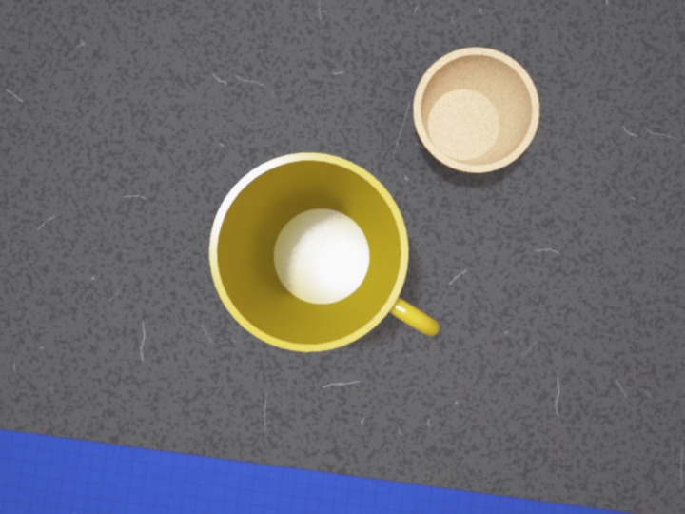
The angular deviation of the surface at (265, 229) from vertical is 4 degrees.
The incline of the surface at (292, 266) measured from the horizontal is 0 degrees.
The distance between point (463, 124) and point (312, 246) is 151 millimeters.
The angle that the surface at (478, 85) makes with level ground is 61 degrees.
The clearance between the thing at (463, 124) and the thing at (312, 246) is 64 millimeters.
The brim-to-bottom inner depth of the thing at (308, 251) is 113 millimeters.
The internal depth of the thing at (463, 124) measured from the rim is 30 millimeters.
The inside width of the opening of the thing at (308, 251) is 91 millimeters.
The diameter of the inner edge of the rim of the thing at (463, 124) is 79 millimeters.
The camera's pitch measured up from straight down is 1 degree.
